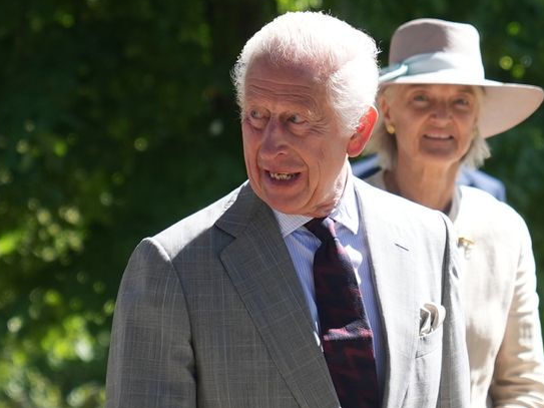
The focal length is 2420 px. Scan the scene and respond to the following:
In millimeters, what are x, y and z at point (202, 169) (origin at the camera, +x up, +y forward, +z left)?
(158, 11191, 320)

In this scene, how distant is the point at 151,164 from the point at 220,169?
0.71 m

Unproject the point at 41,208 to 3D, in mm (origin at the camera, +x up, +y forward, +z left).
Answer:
(-20, 11800, 1123)

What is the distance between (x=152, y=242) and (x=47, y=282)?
25.8 ft

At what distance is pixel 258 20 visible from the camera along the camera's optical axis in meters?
12.4

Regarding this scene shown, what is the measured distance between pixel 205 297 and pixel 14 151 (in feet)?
19.9

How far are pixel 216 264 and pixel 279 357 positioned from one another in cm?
22

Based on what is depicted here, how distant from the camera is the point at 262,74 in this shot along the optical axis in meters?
4.41

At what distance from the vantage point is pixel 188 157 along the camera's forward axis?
11481mm

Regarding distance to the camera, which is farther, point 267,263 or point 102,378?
point 102,378

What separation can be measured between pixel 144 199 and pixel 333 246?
6725 mm

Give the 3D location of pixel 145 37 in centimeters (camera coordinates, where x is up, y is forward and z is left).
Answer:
(81, 1180, 62)

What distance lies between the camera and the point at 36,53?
439 inches

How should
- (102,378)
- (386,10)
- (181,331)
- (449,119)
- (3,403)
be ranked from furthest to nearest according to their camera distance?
1. (3,403)
2. (102,378)
3. (386,10)
4. (449,119)
5. (181,331)

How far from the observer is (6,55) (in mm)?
11489

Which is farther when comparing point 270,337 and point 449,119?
point 449,119

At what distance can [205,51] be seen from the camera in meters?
12.1

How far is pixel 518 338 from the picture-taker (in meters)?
6.08

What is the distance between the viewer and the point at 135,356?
4.26 m

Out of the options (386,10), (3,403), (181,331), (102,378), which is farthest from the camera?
(3,403)

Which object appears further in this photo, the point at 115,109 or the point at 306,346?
the point at 115,109

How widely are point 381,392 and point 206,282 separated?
0.42 metres

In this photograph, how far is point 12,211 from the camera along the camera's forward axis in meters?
12.2
